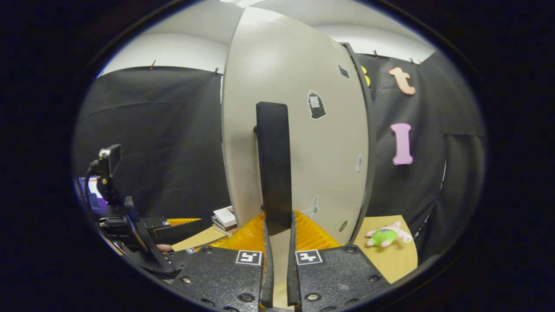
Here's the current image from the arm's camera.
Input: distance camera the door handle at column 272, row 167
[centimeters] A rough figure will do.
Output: 11cm
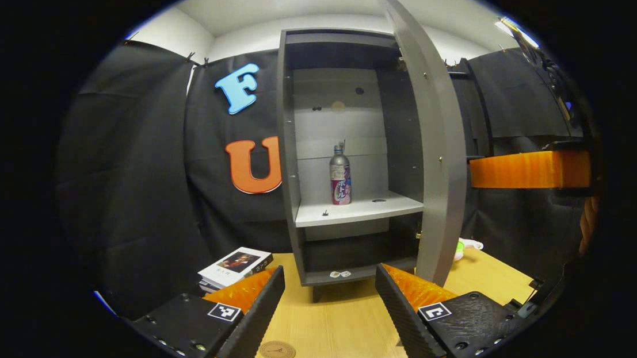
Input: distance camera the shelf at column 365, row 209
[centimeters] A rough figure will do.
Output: 47cm
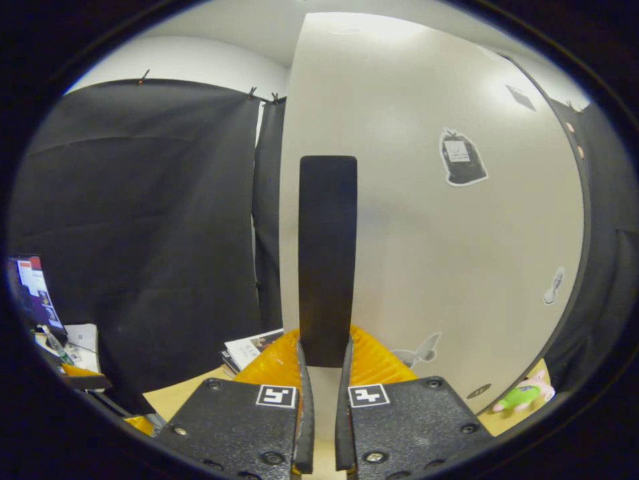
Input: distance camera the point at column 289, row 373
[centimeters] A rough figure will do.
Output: 8cm
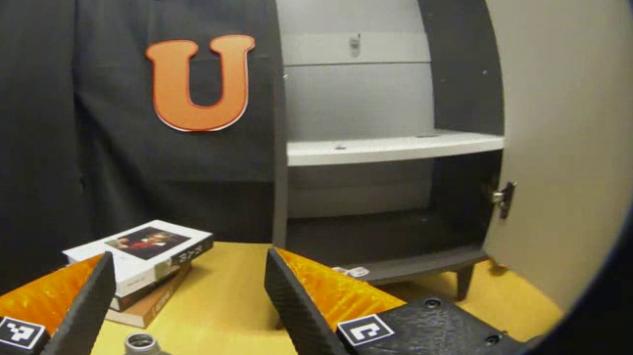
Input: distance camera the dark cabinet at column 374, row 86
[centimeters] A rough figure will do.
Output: 63cm
